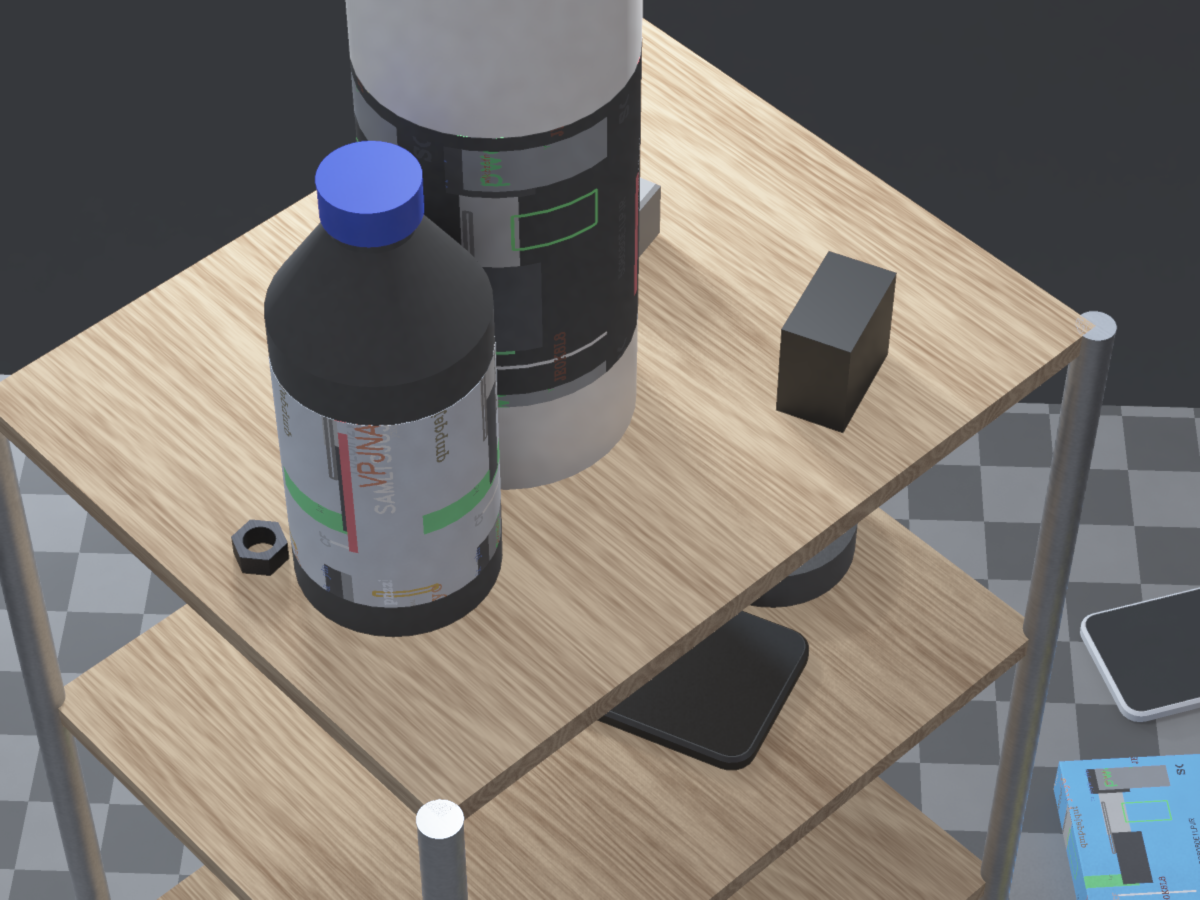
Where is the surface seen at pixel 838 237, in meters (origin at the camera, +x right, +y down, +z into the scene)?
(0.085, -0.076, 1.045)

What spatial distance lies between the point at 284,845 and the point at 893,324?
29.4cm

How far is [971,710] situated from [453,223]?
74.3 centimetres

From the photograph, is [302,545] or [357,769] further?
[357,769]

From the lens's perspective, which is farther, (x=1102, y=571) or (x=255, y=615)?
(x=1102, y=571)

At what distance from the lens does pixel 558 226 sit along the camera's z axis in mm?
881

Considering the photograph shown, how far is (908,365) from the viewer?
100.3cm

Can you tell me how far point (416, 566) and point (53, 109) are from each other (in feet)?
7.35

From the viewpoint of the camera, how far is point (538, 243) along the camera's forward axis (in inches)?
34.78

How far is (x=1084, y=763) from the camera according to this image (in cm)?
149.4

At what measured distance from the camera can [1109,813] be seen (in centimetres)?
147.3

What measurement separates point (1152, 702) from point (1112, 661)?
3.3 cm

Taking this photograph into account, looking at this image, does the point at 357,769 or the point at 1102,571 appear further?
the point at 1102,571

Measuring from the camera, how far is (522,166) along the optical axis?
858mm

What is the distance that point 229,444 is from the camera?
97.8 centimetres

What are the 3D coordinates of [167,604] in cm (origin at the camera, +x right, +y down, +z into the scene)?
(-23.6, 8.4, 159.6)

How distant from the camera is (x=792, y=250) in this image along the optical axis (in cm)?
104.0
